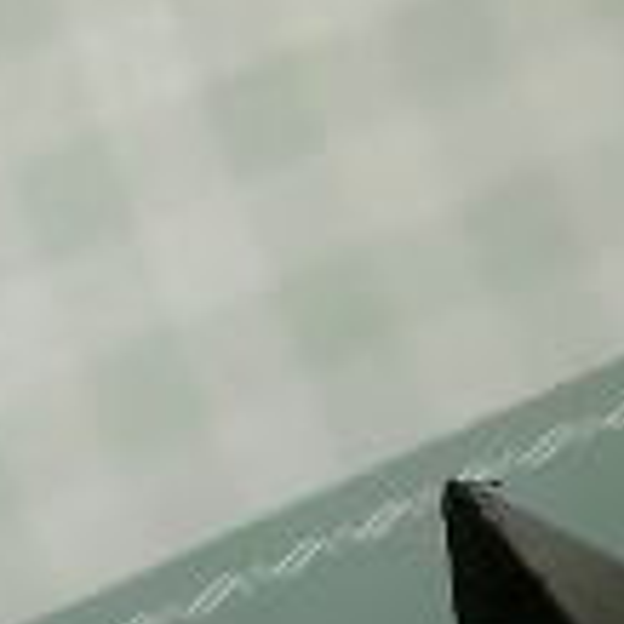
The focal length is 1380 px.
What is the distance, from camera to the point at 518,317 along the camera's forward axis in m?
0.531

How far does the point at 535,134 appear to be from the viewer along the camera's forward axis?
53.5 cm

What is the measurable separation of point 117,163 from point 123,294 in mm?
50

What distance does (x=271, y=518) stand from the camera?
51.4 centimetres

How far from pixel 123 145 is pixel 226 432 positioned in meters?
0.114

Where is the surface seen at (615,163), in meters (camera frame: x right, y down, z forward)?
(0.115, -0.057, 0.538)

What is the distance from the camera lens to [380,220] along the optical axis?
52.5 cm

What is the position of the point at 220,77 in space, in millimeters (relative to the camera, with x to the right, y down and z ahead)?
(-35, -89, 519)

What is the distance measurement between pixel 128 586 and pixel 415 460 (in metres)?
0.117

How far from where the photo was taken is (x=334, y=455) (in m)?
0.519

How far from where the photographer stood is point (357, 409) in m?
0.521

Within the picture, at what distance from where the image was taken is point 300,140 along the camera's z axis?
0.523 meters

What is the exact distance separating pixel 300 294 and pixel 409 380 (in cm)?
5.2

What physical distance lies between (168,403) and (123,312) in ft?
0.126

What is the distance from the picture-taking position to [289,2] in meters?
0.523

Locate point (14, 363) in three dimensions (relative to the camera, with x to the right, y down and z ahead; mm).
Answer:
(-110, 19, 504)

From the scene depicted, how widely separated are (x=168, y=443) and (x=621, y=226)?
19.1cm

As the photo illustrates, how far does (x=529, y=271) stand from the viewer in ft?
1.746
